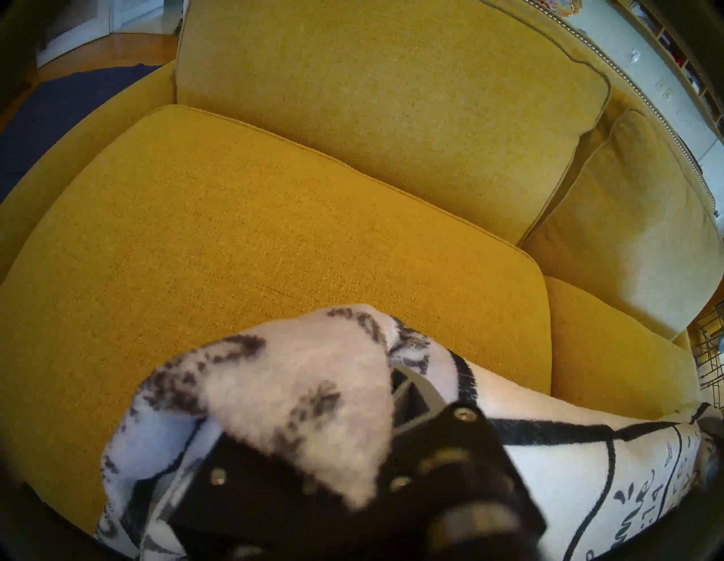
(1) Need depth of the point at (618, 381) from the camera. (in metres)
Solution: Approximately 0.320 m.
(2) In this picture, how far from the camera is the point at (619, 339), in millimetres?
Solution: Close to 367 mm.
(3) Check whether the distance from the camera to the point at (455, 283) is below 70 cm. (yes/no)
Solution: Yes
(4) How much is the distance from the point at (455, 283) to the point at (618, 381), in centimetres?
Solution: 29.5 cm or so.
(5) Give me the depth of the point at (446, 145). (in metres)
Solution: Around 0.347 m.
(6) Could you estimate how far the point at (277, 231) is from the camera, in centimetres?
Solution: 24.2 cm.
